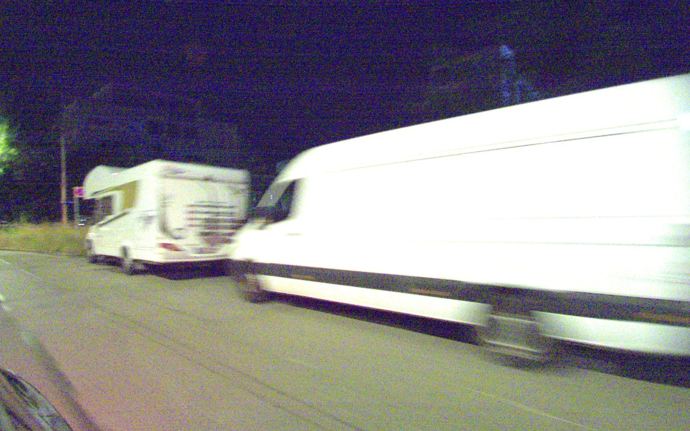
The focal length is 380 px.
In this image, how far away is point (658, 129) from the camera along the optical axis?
313cm

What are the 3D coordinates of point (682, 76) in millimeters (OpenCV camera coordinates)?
(2774, -1112, 3168)

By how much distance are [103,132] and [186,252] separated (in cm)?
4739

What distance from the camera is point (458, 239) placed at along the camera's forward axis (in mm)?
4078

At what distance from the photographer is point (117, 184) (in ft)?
34.2

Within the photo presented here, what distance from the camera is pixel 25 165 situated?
29191 mm

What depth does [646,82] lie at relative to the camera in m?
3.28

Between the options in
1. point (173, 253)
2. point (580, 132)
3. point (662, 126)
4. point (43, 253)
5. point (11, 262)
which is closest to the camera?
point (662, 126)

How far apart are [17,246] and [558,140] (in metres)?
23.1

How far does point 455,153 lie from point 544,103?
950mm

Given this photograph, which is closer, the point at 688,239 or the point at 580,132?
the point at 688,239

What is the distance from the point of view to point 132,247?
31.1 ft

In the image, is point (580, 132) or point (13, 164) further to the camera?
point (13, 164)

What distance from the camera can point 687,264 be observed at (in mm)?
2904

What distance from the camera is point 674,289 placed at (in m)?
2.96

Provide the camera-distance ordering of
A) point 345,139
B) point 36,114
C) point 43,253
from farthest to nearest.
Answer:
point 36,114 → point 43,253 → point 345,139

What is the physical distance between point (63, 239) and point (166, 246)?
10.9 m

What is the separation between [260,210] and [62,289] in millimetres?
4882

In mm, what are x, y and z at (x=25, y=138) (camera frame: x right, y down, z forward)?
(-22453, -5255, 26374)

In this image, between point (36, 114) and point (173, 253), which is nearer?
point (173, 253)

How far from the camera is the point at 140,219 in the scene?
30.2ft

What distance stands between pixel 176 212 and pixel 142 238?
3.78ft

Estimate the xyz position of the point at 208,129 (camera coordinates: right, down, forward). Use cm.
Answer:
(-2068, -1273, 5721)
